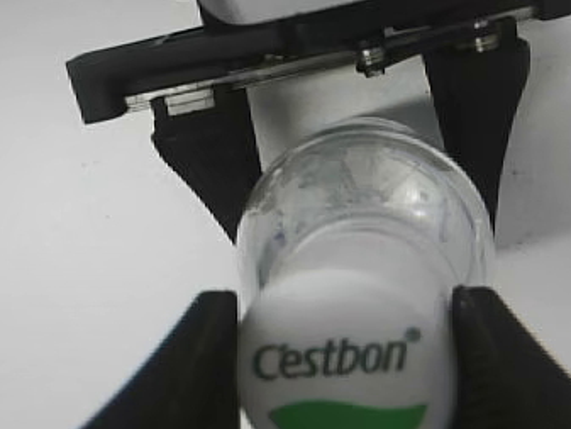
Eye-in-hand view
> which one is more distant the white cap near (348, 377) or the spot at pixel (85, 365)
the spot at pixel (85, 365)
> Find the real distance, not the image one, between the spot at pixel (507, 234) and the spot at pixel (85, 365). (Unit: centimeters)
16.0 cm
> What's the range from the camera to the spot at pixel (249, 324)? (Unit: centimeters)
11.1 cm
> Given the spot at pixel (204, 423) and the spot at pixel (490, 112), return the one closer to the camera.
the spot at pixel (204, 423)
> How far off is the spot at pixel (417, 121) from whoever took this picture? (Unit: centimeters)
28.0 cm
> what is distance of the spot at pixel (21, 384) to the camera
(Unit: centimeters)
32.1 cm
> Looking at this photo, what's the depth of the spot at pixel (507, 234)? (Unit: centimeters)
28.2 cm
